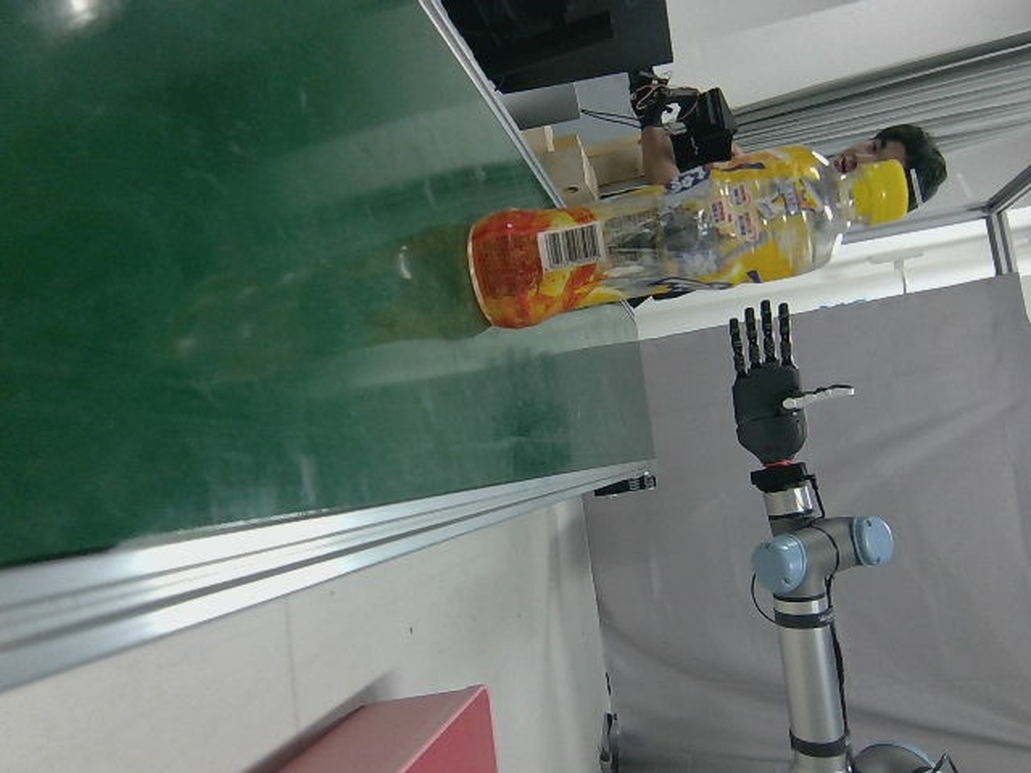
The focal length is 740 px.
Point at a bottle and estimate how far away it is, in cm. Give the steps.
Pixel: (764, 216)
Opposite edges: (678, 177), (700, 286)
Apparent size = √((700 - 678)² + (286 - 177)²) = 111 px
Real size ≈ 5.9 cm
Depth = focal length × real size / apparent size = 740 × 5.9 / 111 = 39.3 cm
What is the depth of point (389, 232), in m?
0.288
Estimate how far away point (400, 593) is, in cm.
71.5
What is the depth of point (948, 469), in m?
1.454
